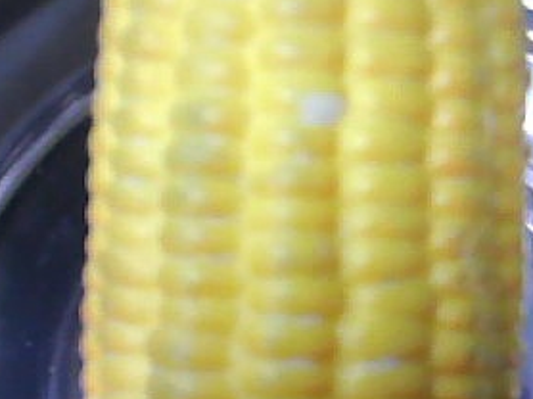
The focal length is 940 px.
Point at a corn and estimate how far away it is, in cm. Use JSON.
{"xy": [301, 313], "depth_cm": 7.7}
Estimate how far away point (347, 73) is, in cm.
7.8
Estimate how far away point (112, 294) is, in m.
0.086
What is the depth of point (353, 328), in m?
0.077
